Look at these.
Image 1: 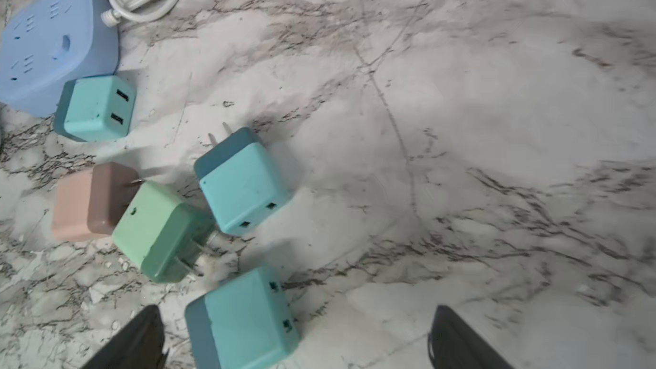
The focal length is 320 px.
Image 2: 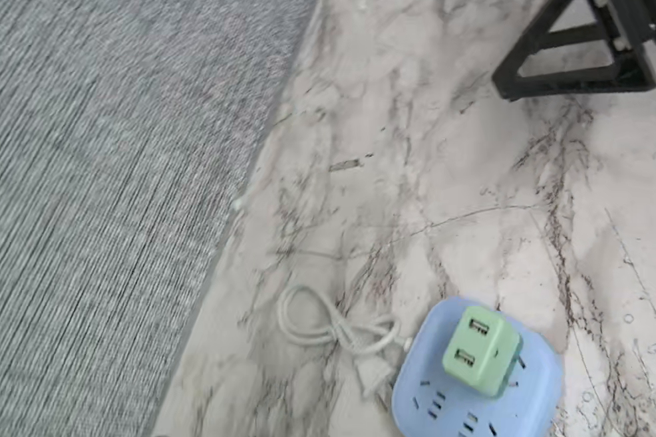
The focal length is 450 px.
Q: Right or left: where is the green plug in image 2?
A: Right.
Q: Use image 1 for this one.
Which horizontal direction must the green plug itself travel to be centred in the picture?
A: Right.
